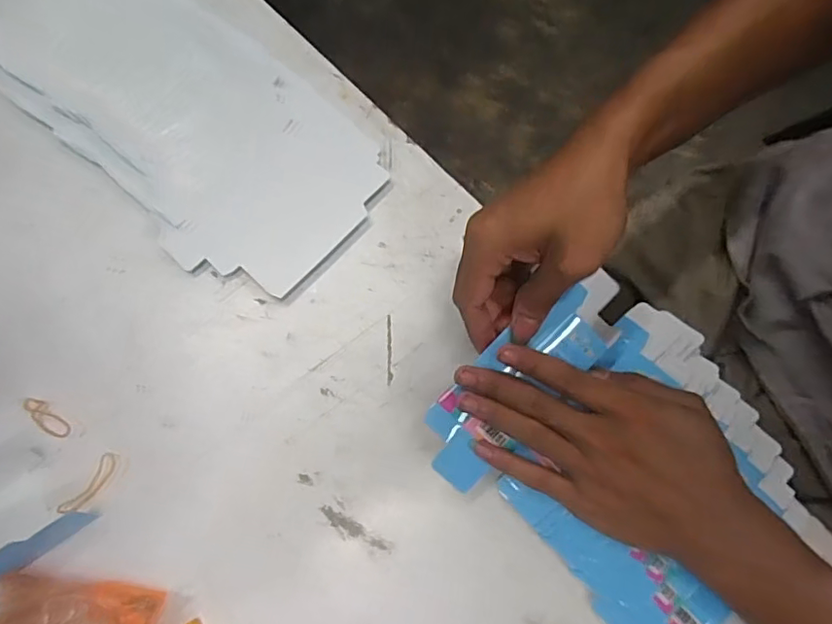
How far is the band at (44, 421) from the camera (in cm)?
40.4
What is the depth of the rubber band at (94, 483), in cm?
39.0
